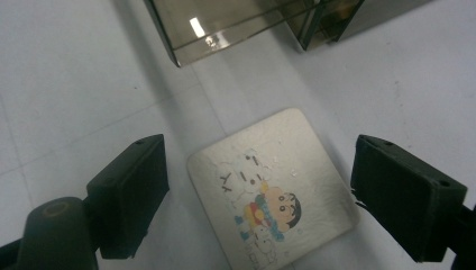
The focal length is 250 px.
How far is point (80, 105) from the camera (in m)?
0.12
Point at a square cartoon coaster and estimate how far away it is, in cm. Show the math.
Position in the image: (275, 195)
Endpoints: (241, 131), (302, 254)
Size in pixels = sqrt((302 - 241)^2 + (254 - 131)^2) = 137 px
True size ≈ 5.8 cm
Depth = focal length * true size / size in pixels = 250 * 5.8 / 137 = 10.6 cm
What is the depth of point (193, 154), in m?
0.11
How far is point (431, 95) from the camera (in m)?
0.12
